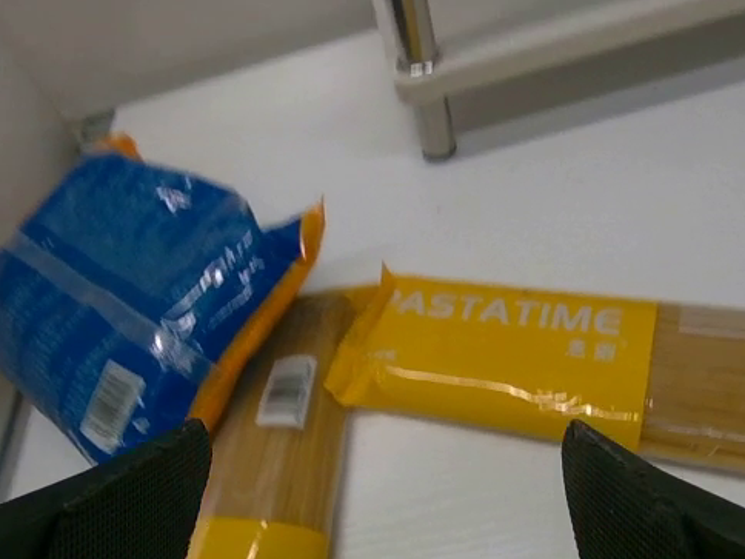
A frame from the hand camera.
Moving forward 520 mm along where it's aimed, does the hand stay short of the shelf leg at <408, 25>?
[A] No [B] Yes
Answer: A
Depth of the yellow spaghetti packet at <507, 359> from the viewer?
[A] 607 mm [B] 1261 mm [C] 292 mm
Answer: C
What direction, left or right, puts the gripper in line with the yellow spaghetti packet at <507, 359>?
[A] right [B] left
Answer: A
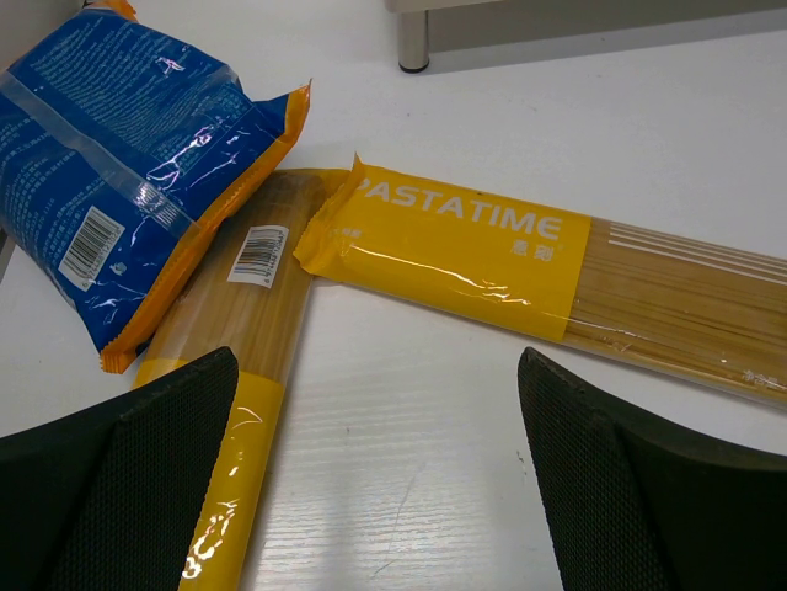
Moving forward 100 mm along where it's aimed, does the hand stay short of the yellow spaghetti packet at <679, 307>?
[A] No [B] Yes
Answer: A
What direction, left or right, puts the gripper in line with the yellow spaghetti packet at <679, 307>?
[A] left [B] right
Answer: B
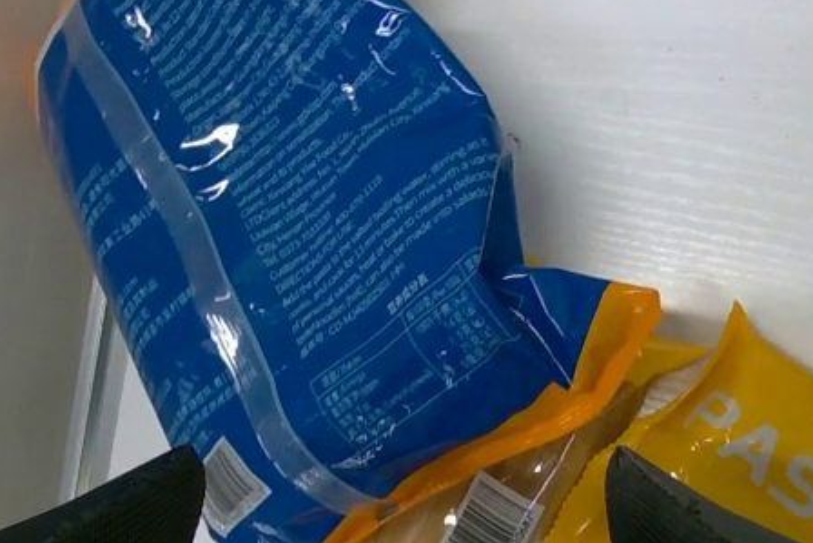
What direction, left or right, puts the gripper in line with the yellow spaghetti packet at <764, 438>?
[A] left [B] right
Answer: B
